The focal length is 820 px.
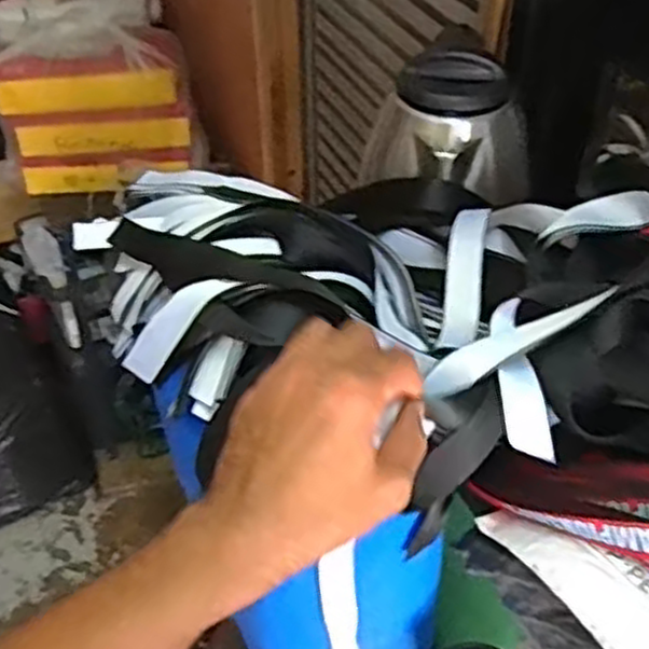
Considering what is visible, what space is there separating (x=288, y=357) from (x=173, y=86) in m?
1.166

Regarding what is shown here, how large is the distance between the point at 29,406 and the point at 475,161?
1358 millimetres

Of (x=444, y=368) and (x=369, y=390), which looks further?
(x=444, y=368)

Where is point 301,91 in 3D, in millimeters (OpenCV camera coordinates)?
(-44, -411, 1451)

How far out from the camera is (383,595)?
24.01 inches

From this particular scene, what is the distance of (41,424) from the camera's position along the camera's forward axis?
1786mm

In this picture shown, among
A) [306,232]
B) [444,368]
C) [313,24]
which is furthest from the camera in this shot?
[313,24]

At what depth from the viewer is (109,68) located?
142.5 cm

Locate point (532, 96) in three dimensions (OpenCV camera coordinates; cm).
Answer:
(18.6, -20.6, 75.4)

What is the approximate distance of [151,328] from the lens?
0.560 metres

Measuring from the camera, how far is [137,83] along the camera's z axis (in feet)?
4.772

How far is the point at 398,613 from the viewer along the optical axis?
0.662 m

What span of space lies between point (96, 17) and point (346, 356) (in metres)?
1.118

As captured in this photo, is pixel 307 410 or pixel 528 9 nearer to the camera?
pixel 307 410

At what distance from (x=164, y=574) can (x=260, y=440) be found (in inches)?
3.04

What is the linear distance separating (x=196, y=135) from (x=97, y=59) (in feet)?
0.783

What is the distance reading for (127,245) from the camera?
63.7cm

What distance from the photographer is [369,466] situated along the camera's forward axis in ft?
1.322

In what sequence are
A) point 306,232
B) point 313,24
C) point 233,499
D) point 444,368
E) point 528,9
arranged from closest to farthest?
point 233,499 < point 444,368 < point 306,232 < point 528,9 < point 313,24

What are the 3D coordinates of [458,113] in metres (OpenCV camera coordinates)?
(0.104, -0.165, 0.652)

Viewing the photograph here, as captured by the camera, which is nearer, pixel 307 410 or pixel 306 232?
pixel 307 410

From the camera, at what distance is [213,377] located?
0.573m

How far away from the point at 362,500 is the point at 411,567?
23.0 cm
